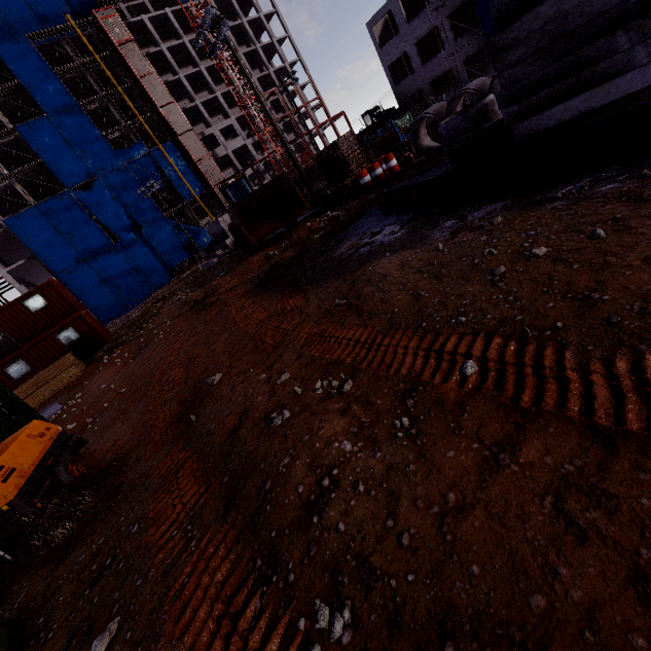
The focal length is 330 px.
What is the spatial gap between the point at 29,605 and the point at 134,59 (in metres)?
61.6

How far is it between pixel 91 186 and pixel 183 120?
1624cm

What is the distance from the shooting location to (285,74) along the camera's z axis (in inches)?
2600

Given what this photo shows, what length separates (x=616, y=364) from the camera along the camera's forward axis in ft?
7.40

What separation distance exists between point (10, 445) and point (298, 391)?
4.47m

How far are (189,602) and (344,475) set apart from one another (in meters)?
1.49

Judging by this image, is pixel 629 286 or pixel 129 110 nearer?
pixel 629 286

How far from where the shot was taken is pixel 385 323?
444 centimetres

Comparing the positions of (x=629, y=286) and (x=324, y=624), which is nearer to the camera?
(x=324, y=624)

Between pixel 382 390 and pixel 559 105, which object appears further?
pixel 559 105

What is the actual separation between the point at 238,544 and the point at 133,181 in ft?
183

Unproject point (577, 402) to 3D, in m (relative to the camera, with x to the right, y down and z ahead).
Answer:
(1.70, 0.52, 2.21)

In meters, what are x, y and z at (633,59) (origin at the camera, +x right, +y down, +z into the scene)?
(4.64, -4.02, 4.97)

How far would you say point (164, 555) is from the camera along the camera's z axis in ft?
9.91

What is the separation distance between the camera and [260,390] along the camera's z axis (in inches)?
182

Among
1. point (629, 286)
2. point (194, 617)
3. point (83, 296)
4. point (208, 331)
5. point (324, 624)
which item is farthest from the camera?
point (83, 296)

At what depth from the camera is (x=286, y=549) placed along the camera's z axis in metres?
2.42

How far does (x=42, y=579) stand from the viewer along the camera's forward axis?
12.6 ft

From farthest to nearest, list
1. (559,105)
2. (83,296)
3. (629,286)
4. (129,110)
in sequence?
(129,110) > (83,296) > (559,105) > (629,286)

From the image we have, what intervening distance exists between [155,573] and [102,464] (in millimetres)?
4154

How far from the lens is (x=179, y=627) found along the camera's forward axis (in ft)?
7.90

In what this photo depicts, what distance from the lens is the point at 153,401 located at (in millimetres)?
7437

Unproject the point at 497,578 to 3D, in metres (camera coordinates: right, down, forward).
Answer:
(0.92, 1.35, 1.75)
